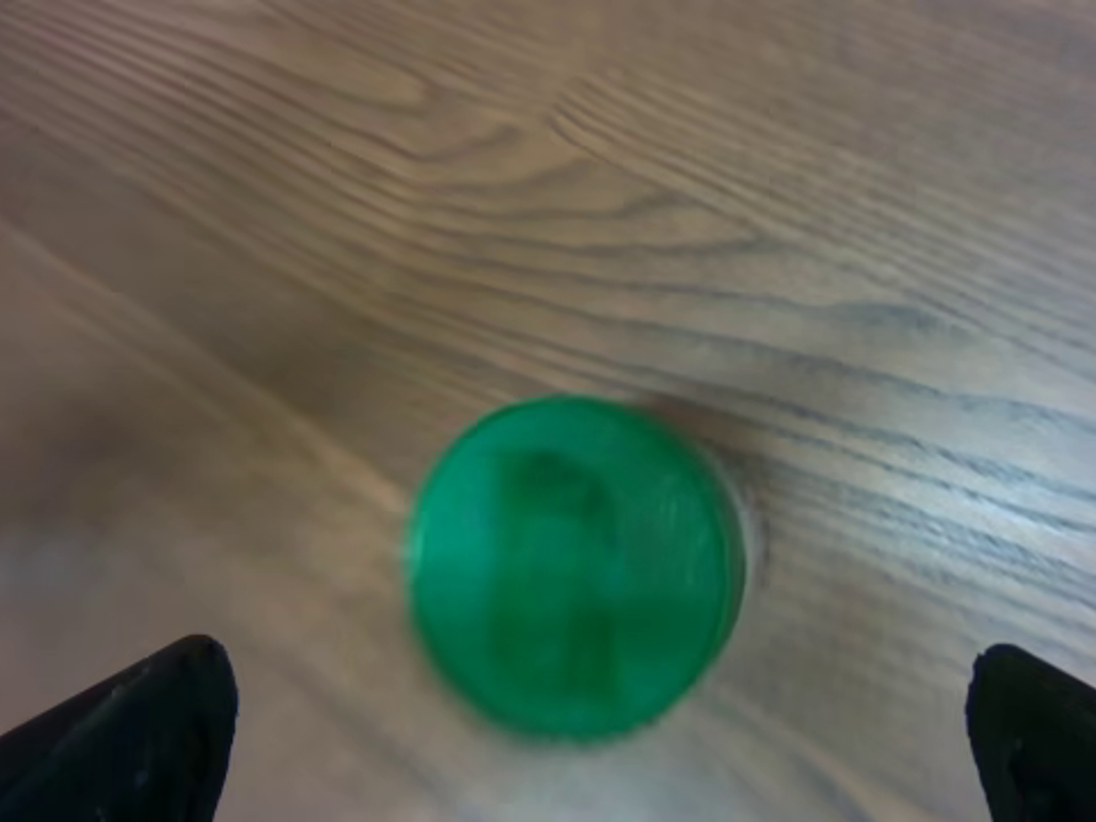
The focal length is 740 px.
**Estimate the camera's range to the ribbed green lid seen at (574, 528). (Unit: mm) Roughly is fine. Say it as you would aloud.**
one hundred forty-one millimetres

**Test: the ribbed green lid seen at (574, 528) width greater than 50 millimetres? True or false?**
true

